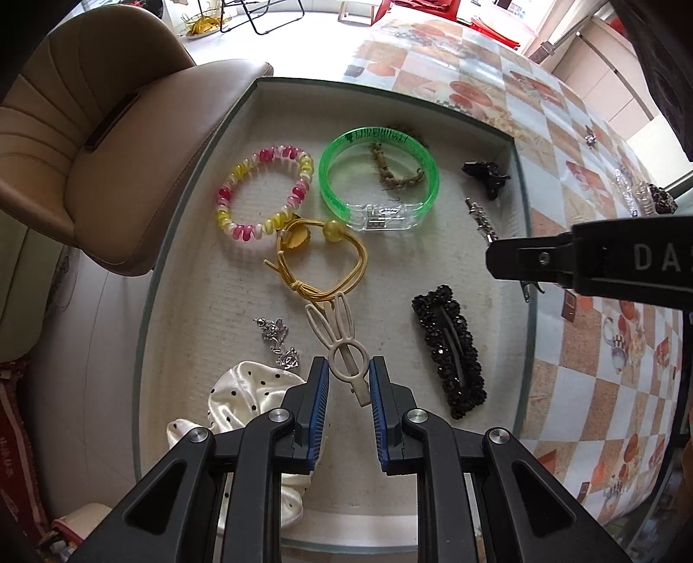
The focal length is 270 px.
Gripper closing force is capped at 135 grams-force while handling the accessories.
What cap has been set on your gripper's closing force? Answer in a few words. 135 grams-force
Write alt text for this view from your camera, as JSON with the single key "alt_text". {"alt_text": "A robot gripper reaching over a white tray of bracelets and hair accessories beside a checkered tablecloth"}
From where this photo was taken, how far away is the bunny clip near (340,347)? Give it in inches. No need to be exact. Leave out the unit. 5
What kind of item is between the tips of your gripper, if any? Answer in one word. Clip
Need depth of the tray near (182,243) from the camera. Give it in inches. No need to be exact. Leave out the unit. 5
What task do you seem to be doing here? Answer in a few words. Picking up or placing hair accessories
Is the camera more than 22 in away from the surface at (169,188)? no
